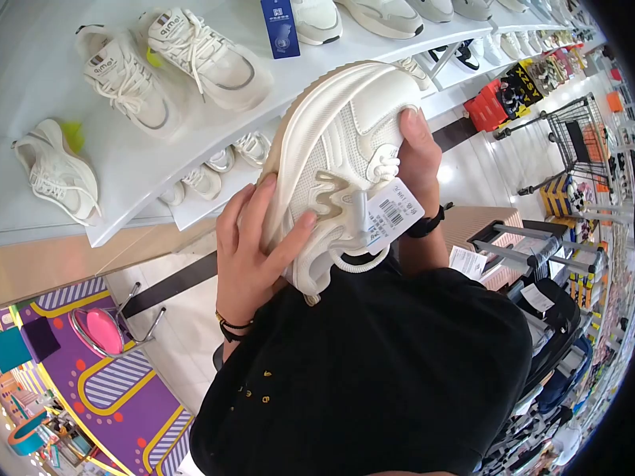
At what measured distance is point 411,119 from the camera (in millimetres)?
173

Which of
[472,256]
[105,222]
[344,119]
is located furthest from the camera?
[472,256]

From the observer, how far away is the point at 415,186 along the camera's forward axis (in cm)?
25.9

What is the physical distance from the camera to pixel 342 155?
0.619 ft

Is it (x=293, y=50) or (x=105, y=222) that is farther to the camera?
(x=105, y=222)

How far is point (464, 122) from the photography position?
1.385 metres

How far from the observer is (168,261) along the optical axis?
1366mm

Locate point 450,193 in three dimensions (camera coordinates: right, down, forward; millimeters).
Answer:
(889, -273, 1421)

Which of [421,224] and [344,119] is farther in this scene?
[421,224]

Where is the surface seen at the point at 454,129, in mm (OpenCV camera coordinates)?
(1039, -763, 1461)

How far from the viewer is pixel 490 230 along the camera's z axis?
30.51 inches

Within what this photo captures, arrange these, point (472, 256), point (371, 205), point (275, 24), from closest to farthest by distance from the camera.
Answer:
1. point (371, 205)
2. point (275, 24)
3. point (472, 256)

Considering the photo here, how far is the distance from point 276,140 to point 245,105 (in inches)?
5.74

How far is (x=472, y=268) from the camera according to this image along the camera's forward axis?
75.8cm

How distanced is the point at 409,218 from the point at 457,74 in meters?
0.858

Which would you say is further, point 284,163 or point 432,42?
point 432,42

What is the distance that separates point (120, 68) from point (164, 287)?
1591 millimetres

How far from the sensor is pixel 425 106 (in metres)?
1.297

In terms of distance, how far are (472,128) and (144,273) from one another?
2.614m

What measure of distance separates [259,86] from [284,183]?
0.163m

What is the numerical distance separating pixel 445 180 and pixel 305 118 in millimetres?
1499

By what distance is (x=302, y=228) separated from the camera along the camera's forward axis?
210 millimetres

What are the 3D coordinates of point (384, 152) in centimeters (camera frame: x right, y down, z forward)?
(5.8, -7.1, 19.3)
